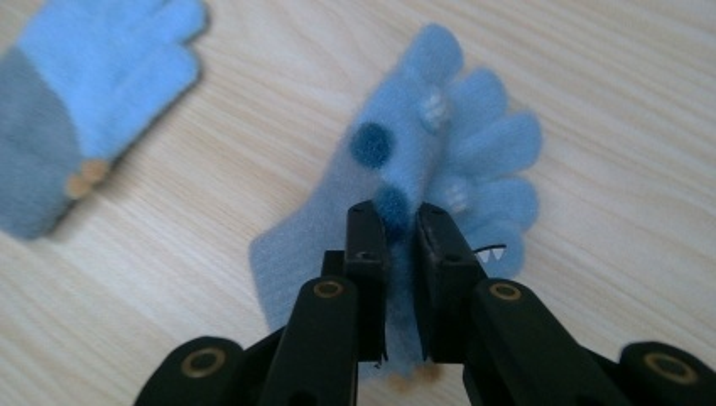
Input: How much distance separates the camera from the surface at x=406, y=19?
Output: Maybe 16.7cm.
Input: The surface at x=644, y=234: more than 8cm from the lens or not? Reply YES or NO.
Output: YES
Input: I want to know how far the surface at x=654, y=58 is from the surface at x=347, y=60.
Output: My estimate is 13.3cm.
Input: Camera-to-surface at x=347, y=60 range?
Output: The depth is 16.6cm.
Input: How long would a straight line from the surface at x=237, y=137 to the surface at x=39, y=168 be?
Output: roughly 8.1cm
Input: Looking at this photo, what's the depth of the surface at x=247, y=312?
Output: Around 15.3cm.
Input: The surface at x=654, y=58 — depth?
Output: Maybe 15.7cm.
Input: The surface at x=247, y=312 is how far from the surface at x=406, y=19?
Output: I'd say 14.7cm.
